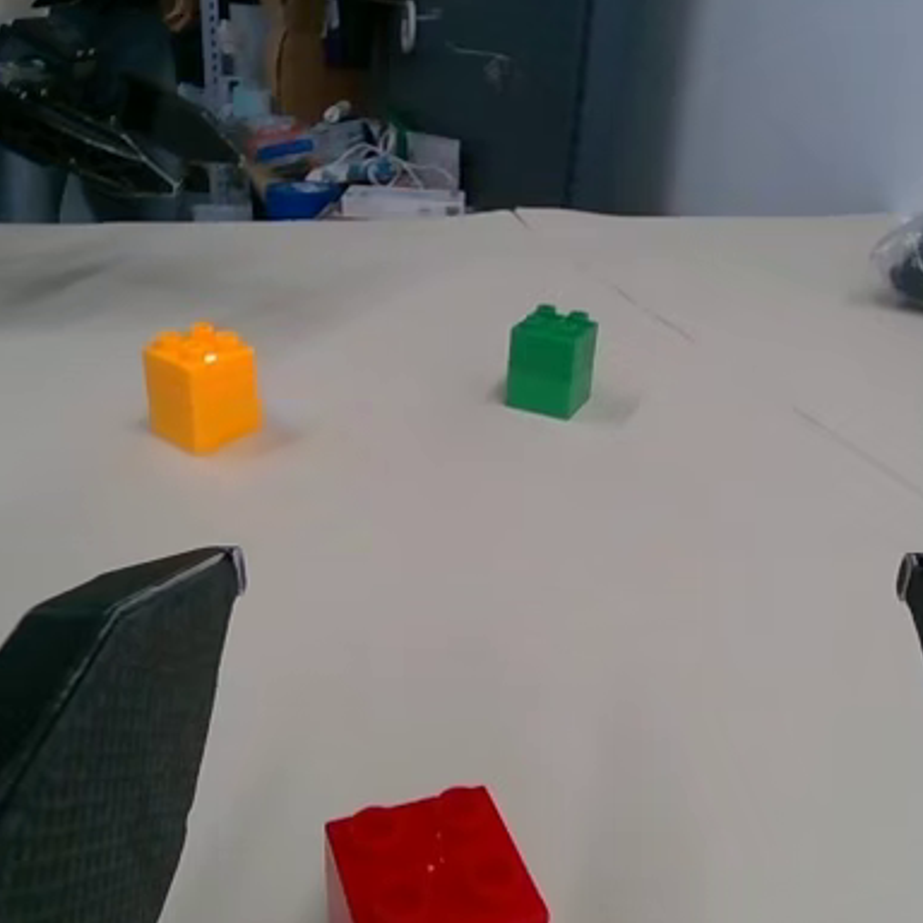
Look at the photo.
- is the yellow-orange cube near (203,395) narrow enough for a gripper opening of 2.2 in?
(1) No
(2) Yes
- (2) Yes
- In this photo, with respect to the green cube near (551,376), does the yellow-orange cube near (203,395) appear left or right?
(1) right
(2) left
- (2) left
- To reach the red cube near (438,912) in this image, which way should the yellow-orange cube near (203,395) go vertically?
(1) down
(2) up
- (1) down
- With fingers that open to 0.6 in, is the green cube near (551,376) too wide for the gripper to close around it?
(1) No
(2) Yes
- (2) Yes
